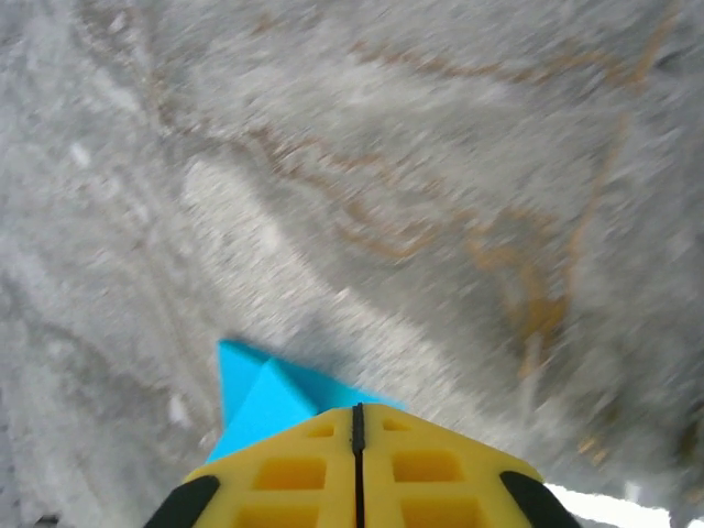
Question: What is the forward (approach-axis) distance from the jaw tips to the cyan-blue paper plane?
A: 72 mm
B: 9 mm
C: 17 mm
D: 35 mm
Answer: D

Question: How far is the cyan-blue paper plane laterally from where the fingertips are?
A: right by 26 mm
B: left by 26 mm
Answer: B

